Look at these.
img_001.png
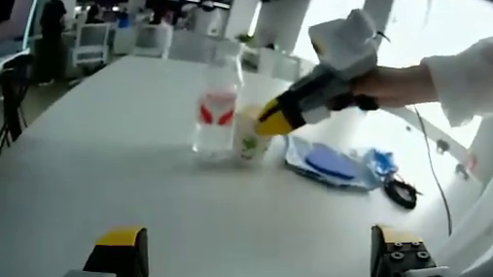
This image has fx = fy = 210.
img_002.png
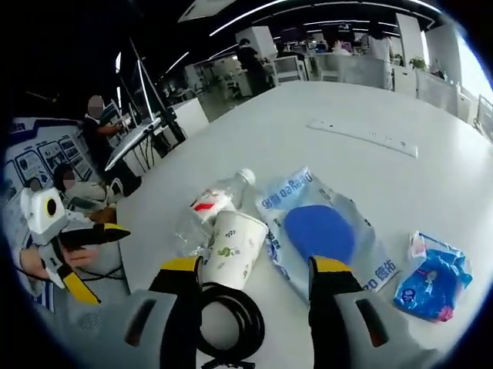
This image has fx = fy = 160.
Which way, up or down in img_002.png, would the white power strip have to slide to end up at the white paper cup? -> down
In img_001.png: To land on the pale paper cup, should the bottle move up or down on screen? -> down
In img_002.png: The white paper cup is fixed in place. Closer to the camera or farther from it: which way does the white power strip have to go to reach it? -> closer
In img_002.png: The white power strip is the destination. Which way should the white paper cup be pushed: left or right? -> right
